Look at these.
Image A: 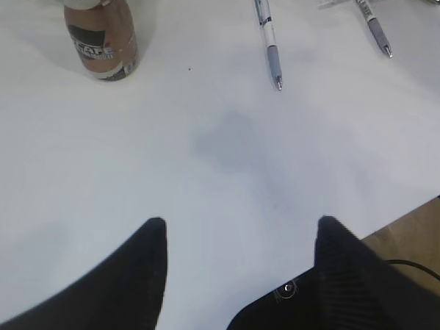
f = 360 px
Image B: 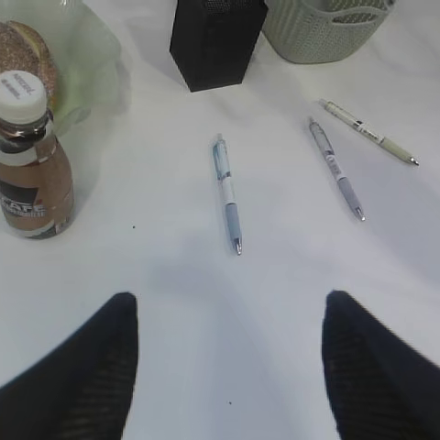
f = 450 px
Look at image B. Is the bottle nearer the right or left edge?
left
